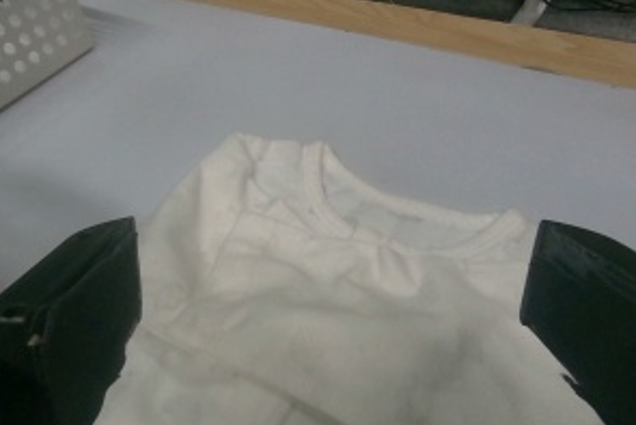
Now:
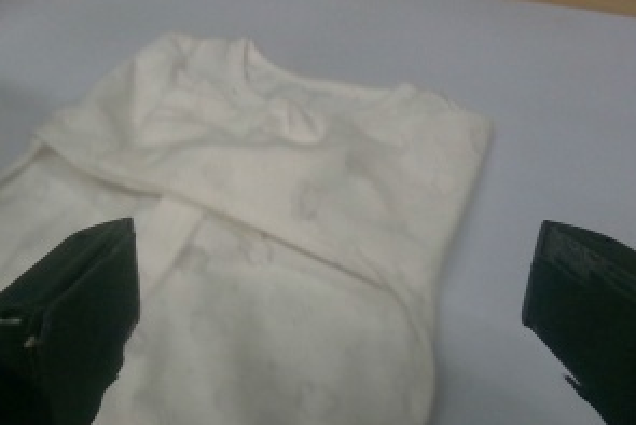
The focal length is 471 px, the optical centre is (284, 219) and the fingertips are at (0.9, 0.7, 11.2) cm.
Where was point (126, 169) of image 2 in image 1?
[201, 337]
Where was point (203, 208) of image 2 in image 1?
[292, 398]
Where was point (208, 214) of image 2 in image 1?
[297, 404]
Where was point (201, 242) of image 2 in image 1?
out of view
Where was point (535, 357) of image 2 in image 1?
out of view
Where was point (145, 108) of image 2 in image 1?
[215, 234]
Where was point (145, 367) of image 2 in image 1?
out of view
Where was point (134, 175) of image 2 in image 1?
[211, 348]
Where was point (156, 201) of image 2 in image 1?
[236, 379]
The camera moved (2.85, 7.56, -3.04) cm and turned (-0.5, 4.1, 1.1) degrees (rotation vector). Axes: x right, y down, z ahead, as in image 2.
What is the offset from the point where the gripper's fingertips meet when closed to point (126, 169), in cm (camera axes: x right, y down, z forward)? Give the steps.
In image 1: (201, 337)
Lens distortion: small
Corrected for the turn = (201, 337) rotated by (0.5, -4.1, -1.1) degrees = (168, 336)
Shift in y = 336 - 169 = 167 px
Pixels from centre = 336 - 219 = 117 px
Depth = (focal length * move down - pixels from centre * move ahead) / shift = (471 * 7.56 - 117 * (-3.04)) / 167 = (3560.76 - (-355.68)) / 167 = 3916.44 / 167 = 23.5 cm
Right of the camera = (x - centre x) * depth / focal length = (126 - 284) * 23.5 / 471 = -7.9 cm
Down from the camera = (y - centre y) * depth / focal length = (169 - 219) * 23.5 / 471 = -2.5 cm
From the fingertips = (right, down, depth) - fingertips = (-7.9, -2.5, 23.5) - (0.9, 0.7, 11.2) = (-8.8, -3.2, 12.3) cm
Between the fingers? no
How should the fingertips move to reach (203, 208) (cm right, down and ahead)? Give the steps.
In image 1: (292, 398)
Lens distortion: small
Corrected for the turn = (292, 398) rotated by (0.5, -4.1, -1.1) degrees = (262, 394)
Shift in y = 394 - 208 = 186 px
Pixels from centre = 394 - 219 = 175 px
Depth = (focal length * move down - pixels from centre * move ahead) / shift = (471 * 7.56 - 175 * (-3.04)) / 186 = (3560.76 - (-532)) / 186 = 4092.76 / 186 = 22.0 cm
Right of the camera = (x - centre x) * depth / focal length = (203 - 284) * 22.0 / 471 = -3.8 cm
Down from the camera = (y - centre y) * depth / focal length = (208 - 219) * 22.0 / 471 = -0.5 cm
From the fingertips = (right, down, depth) - fingertips = (-3.8, -0.5, 22.0) - (0.9, 0.7, 11.2) = (-4.7, -1.2, 10.8) cm
Between the fingers? no
